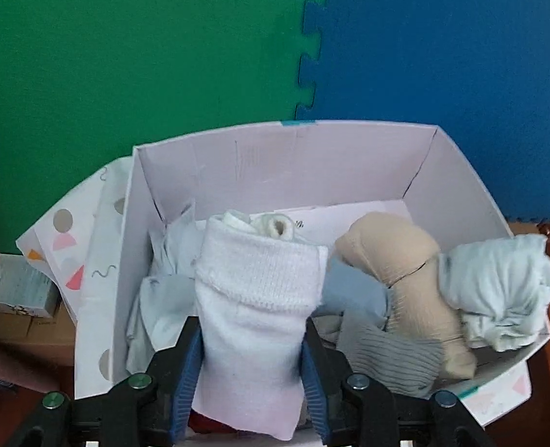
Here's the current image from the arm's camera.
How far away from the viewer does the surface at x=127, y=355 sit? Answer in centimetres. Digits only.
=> 13.6
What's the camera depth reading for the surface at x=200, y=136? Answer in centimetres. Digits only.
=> 23.3
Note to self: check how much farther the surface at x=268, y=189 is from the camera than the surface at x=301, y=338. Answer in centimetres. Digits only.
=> 19.3
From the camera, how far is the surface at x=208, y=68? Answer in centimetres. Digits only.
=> 31.8
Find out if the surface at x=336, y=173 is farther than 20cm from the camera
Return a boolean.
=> True
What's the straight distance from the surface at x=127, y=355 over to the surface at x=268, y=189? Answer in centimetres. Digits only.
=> 20.5
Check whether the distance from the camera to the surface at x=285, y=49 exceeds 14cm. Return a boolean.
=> True
